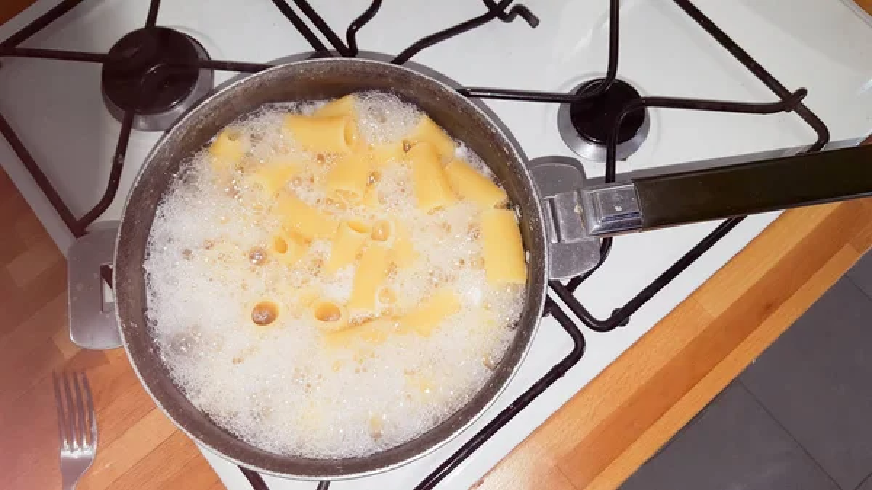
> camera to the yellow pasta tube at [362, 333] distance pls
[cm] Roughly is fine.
About 60 cm.
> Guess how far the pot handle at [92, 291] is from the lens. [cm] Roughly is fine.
About 62 cm.
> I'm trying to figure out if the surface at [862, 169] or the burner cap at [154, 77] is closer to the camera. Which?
The surface at [862, 169].
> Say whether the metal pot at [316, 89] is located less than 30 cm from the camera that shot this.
No.
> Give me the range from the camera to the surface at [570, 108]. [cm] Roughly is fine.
About 66 cm.
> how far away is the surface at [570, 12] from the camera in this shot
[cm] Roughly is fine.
About 68 cm.
